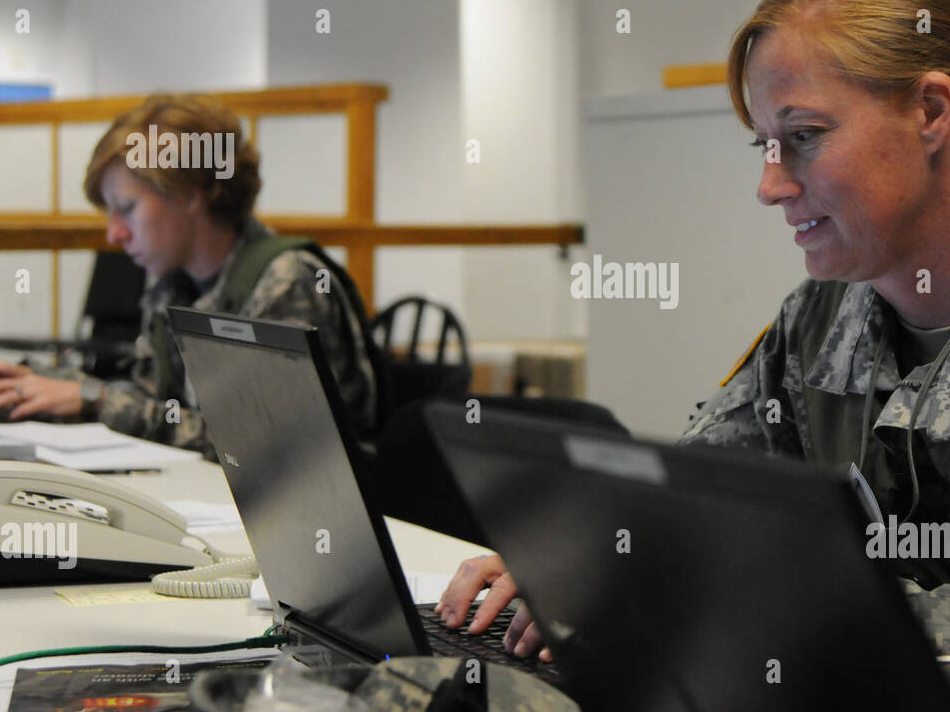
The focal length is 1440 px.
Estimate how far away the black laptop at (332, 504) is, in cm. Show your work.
Edge pixels: (171, 311), (551, 682)
Real size ≈ 39.0 cm
Size in pixels = √((551 - 171)² + (682 - 311)²) = 531 px
Depth = focal length · real size / size in pixels = 1440 · 39.0 / 531 = 105.8 cm
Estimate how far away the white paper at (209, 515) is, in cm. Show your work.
Edge pixels: (167, 505), (236, 508)
Real size ≈ 8.8 cm
Size in pixels = √((236 - 167)² + (508 - 505)²) = 69 px
Depth = focal length · real size / size in pixels = 1440 · 8.8 / 69 = 183.7 cm
